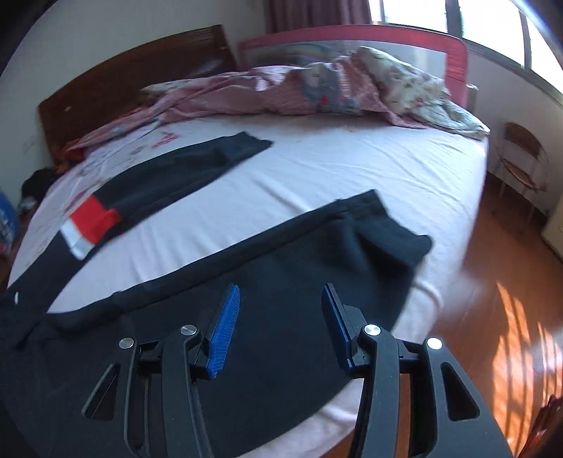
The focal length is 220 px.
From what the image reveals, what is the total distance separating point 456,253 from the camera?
0.726 feet

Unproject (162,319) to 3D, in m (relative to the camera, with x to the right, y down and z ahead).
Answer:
(-0.120, 0.083, 0.184)

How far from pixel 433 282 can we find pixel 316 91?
51.4 cm

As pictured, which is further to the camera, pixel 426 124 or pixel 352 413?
pixel 426 124

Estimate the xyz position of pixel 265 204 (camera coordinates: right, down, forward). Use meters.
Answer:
(-0.022, -0.043, 0.288)

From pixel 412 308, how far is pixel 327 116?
0.520m

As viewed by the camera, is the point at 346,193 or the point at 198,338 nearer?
the point at 198,338

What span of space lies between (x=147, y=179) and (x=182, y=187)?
0.371ft

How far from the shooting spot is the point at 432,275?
200 mm

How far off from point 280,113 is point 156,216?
45.9cm

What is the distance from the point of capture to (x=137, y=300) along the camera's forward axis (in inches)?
7.70

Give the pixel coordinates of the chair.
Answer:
[520,158]

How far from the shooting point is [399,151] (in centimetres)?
36.7

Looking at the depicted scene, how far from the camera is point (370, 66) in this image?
0.413 metres

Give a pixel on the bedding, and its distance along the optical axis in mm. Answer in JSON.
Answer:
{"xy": [316, 91], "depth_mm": 468}

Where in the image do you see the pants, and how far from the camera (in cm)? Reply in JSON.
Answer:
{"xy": [281, 268], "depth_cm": 21.5}

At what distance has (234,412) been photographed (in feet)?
0.404

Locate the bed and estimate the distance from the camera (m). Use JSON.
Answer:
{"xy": [351, 169], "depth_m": 0.330}

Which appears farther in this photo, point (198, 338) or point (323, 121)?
point (323, 121)

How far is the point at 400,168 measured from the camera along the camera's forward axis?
32.6cm

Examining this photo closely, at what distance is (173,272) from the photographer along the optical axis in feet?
0.729
